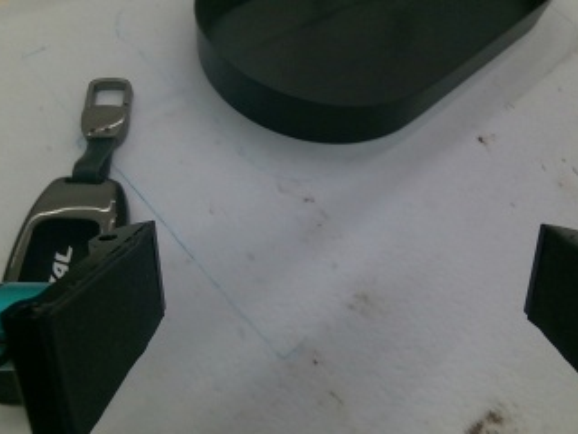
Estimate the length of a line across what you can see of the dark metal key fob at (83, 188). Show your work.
True span ≈ 3.2 cm
Edge pixels: (59, 177), (126, 209)
Span in pixels = √((126 - 59)² + (209 - 177)²) = 74 px
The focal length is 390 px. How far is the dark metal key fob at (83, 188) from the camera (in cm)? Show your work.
Distance from the camera = focal length × true span / span in pixels = 390 × 3.2 / 74 = 16.9 cm
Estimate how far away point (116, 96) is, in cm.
21.0
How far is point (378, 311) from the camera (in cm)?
17.6
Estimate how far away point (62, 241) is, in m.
0.155
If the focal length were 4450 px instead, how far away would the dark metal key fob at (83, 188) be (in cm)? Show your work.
Distance from the camera = focal length × true span / span in pixels = 4450 × 3.2 / 74 = 192.4 cm
